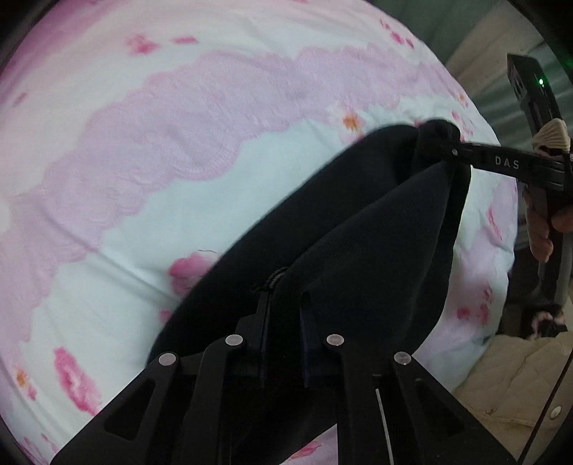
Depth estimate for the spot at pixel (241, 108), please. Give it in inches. 7.2
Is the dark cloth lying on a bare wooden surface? No, it is lying on a floral-patterned cloth.
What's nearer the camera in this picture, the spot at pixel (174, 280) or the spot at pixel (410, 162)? spot at pixel (174, 280)
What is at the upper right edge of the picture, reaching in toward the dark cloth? It is a black gripper-like tool with a hand near it.
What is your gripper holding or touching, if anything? Dark fabric
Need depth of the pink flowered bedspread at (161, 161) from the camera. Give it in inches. 6.2
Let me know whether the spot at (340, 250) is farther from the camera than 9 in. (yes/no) No.
